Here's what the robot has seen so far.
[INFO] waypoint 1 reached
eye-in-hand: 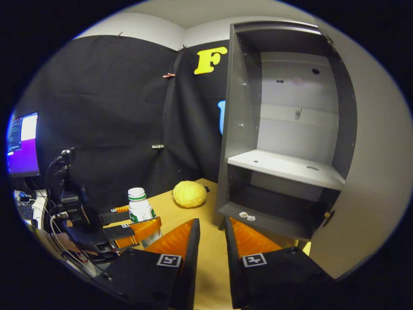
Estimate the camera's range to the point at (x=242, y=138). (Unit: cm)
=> roughly 44.7 cm
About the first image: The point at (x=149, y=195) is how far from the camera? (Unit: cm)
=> roughly 103.2 cm
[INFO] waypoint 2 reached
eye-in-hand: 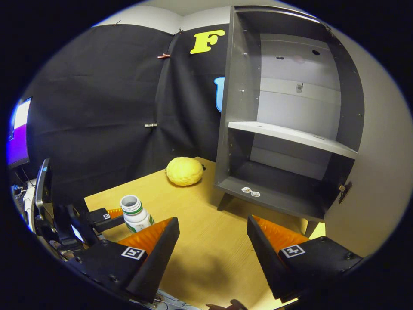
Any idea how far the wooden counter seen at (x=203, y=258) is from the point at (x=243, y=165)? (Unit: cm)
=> roughly 39.9 cm
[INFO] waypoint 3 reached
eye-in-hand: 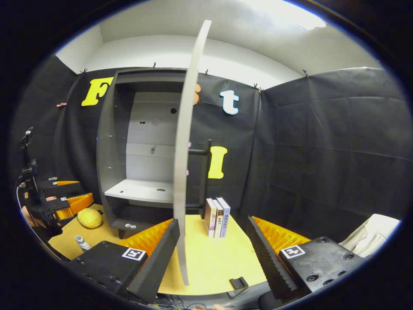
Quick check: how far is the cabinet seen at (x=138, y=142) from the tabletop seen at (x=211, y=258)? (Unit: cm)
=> roughly 79.2 cm
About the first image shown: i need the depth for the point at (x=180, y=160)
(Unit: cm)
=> roughly 103.8 cm
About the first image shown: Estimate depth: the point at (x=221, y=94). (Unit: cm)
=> roughly 83.3 cm
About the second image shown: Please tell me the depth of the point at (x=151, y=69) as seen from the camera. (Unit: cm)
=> roughly 83.1 cm
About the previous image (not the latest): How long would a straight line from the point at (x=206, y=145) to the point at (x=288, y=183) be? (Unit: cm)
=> roughly 56.5 cm
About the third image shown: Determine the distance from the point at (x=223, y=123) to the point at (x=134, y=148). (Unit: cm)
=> roughly 67.0 cm
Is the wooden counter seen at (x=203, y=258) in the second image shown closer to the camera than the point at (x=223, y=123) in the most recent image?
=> yep
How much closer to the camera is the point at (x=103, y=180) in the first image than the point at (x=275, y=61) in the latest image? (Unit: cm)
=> 39.3 cm
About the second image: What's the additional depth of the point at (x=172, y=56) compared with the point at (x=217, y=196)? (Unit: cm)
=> roughly 32.8 cm
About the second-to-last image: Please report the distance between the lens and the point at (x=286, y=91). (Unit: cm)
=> roughly 43.3 cm
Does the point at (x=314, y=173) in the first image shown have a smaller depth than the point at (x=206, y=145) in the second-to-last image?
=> yep
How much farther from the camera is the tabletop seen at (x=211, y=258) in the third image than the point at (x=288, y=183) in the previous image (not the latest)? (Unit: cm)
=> 6.2 cm
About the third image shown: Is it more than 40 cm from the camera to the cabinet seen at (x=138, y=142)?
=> yep
